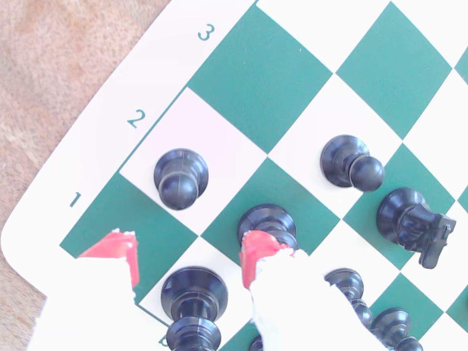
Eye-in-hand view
Operator: In the picture, would the black knight be moved right or left to get to the green square?
Robot: Left
Operator: quick one: does the black knight move right or left to get to the black pawn?
Robot: Left
Operator: Is the green square too wide to fit in the gripper, which opens to 7cm? Return a boolean.
Robot: False
Operator: Which is it in the photo: is the black knight up or down from the green square?
Robot: Down
